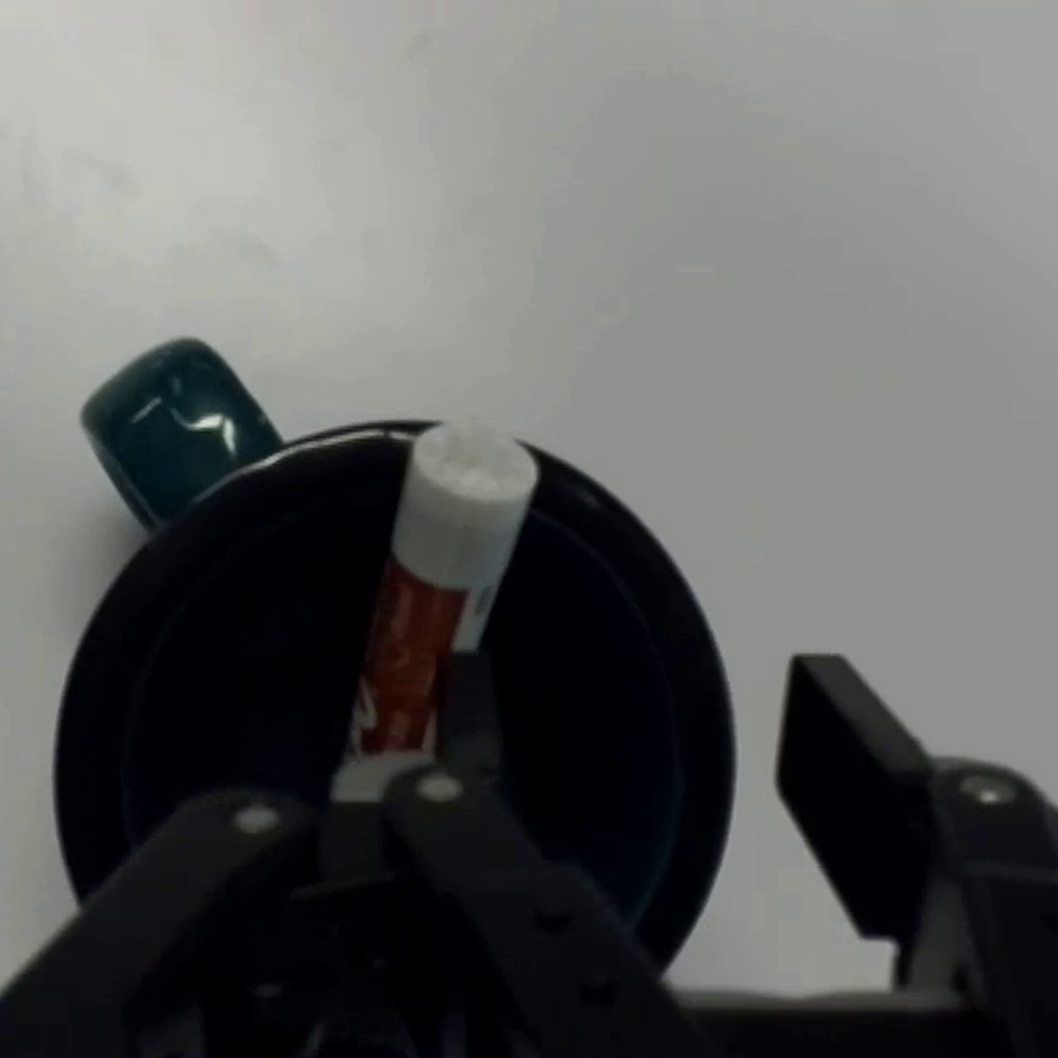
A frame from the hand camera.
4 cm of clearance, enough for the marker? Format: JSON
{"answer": true}
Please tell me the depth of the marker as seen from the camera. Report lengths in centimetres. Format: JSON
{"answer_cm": 17}
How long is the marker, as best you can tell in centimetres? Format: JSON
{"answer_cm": 5}
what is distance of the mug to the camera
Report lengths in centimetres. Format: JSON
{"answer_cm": 19}
